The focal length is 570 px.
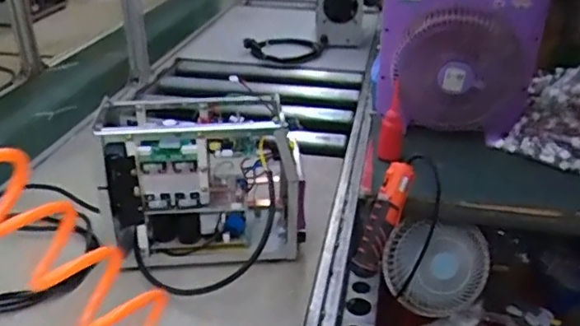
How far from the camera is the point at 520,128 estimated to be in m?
1.195

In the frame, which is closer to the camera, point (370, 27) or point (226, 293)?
point (226, 293)

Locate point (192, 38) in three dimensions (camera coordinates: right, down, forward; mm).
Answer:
(-331, -423, 1942)

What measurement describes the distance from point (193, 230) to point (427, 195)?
0.409 m

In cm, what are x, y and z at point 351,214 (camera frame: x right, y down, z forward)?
(11.5, 9.6, 107.1)

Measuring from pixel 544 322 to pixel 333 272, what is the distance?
25.06 inches

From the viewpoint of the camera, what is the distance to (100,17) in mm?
1904

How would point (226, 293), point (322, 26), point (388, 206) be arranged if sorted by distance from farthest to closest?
point (322, 26) > point (388, 206) > point (226, 293)

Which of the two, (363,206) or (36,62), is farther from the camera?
(36,62)

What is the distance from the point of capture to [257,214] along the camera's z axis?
3.340 feet

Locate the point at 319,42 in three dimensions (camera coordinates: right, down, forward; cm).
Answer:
(10.2, -42.3, 201.0)

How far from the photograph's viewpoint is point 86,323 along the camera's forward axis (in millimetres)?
404

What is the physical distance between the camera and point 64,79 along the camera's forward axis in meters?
1.692

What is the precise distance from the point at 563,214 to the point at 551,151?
172 millimetres

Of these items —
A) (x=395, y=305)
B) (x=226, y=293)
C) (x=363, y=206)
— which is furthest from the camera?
(x=395, y=305)

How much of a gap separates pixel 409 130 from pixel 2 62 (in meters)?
1.239

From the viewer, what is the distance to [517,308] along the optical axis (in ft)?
4.227

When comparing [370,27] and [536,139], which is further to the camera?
[370,27]

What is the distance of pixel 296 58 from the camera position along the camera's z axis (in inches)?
77.83

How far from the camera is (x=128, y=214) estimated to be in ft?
2.866

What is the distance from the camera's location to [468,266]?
3.788ft

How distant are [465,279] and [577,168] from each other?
304mm

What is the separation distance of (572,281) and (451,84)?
551mm
